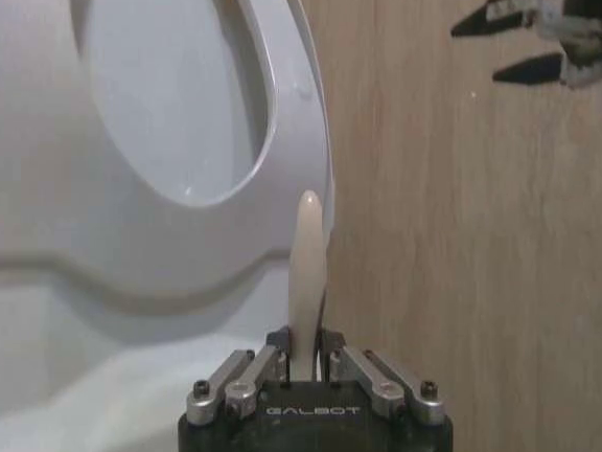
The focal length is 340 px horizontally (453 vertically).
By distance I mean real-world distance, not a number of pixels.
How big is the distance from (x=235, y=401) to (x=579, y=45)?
13.79 inches

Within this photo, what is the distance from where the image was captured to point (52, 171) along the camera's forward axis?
240mm

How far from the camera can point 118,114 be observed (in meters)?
0.341

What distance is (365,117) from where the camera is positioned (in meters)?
0.776

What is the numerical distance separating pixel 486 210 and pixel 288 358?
0.541 meters

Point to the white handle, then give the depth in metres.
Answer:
[309, 252], 0.201 metres

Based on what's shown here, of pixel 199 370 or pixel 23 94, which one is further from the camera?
pixel 199 370

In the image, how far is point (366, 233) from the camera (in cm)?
76.9

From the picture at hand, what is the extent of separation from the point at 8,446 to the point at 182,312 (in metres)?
0.147

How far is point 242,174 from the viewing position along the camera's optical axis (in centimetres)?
41.9

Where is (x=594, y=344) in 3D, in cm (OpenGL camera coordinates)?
(42.6, -13.0, -49.8)

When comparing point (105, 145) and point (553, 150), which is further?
point (553, 150)

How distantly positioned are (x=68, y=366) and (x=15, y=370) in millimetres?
36

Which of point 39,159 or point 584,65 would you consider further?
point 584,65

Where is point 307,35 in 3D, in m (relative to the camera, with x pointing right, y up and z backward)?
(0.009, 0.196, -0.467)

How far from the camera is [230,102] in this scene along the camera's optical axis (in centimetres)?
43.0

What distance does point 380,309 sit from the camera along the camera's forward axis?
739 mm

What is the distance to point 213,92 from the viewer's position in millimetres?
419
